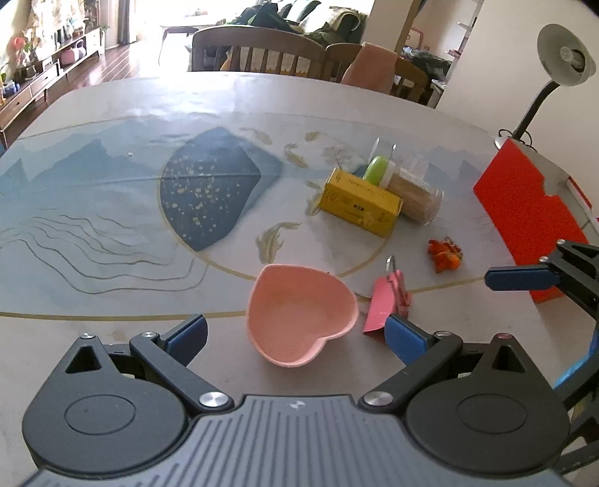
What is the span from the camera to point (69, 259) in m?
0.174

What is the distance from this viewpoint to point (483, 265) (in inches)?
10.57

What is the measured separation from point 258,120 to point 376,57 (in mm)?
793

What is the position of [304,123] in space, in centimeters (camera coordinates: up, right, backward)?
(17.4, 1.1, -36.2)

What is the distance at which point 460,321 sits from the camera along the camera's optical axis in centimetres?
21.6

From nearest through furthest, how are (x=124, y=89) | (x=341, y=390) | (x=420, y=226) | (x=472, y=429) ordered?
1. (x=472, y=429)
2. (x=341, y=390)
3. (x=420, y=226)
4. (x=124, y=89)

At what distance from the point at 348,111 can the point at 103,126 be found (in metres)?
0.378

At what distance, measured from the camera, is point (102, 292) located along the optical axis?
168mm

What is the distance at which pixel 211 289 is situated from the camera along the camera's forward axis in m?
0.191

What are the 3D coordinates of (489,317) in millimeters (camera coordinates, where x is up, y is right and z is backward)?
(-68, 192, -225)

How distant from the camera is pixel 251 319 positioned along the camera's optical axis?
162 mm

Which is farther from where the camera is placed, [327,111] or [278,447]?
[327,111]

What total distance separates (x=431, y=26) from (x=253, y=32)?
15.514 ft

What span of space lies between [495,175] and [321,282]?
0.324 metres

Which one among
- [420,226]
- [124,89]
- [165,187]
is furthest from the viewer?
[124,89]

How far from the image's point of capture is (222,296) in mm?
190

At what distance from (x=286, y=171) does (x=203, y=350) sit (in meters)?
0.198

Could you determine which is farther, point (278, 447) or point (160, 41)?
point (160, 41)

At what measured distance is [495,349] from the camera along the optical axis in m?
0.075

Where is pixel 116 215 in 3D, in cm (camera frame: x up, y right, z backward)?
(2.9, -15.9, -21.0)

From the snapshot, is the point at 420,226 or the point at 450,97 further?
the point at 450,97

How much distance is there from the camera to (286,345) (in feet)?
0.562

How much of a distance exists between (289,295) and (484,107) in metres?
1.138
